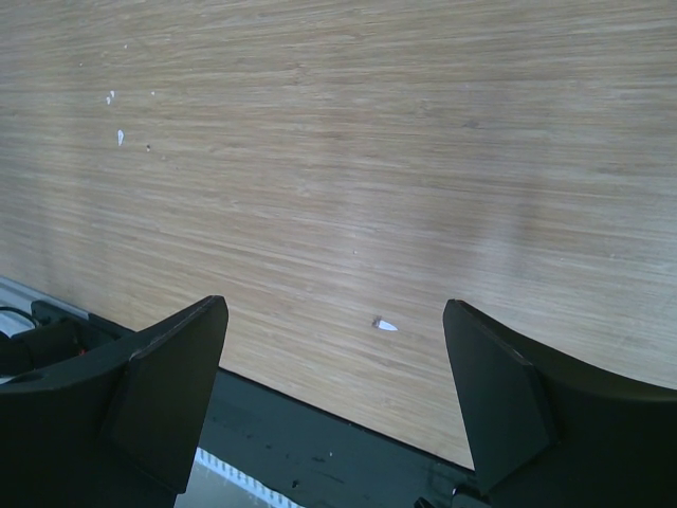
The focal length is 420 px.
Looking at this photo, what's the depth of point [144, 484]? 8.9 cm
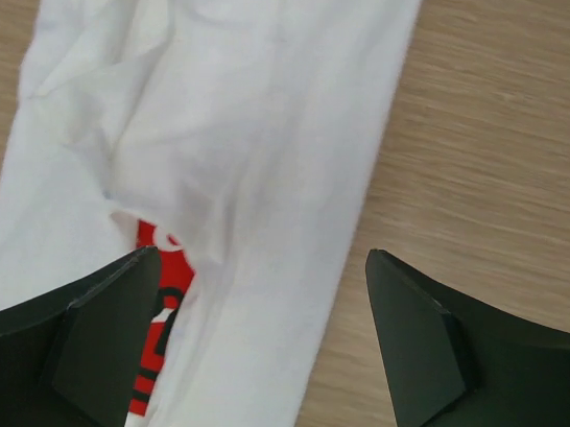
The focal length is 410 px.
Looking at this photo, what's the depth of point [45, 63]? 27.9 cm
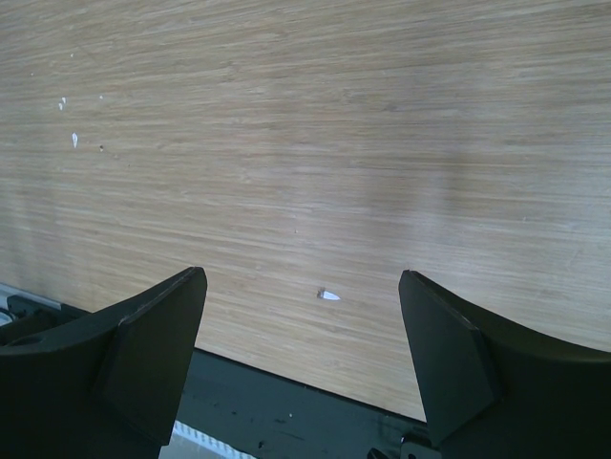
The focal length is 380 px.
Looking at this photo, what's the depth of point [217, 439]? 42.3 cm
